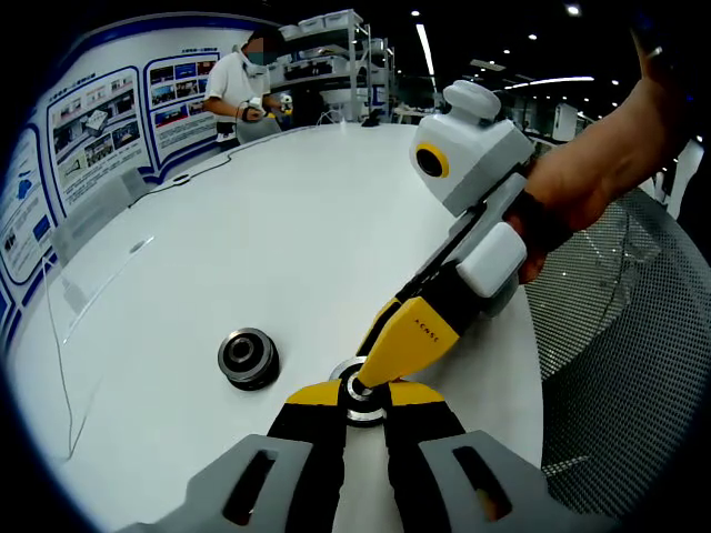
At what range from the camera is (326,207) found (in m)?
0.333

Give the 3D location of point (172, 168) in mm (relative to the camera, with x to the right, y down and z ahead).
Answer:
(-1762, -982, 1523)

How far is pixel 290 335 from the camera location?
6.72 inches

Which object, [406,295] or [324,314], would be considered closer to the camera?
[406,295]

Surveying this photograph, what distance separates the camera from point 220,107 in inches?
36.27

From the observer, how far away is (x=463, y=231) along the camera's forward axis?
0.486 ft

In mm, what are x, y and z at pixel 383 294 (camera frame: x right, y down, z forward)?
(20, 19, 201)

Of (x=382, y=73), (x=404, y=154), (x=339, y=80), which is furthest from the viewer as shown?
(x=382, y=73)

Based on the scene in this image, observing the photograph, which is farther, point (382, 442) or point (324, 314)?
point (324, 314)

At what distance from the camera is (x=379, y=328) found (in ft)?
0.482

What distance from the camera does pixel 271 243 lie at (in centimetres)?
26.7

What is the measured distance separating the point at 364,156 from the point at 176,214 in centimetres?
48.8

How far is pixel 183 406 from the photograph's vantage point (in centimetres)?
11.7

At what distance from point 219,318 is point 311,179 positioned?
1.134ft

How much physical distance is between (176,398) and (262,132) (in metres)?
1.617

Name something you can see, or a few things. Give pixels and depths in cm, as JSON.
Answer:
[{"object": "small metal wheel", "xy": [359, 391], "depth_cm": 12.2}]

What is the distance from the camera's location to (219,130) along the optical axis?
3.736ft

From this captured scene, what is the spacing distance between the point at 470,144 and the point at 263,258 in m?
0.225
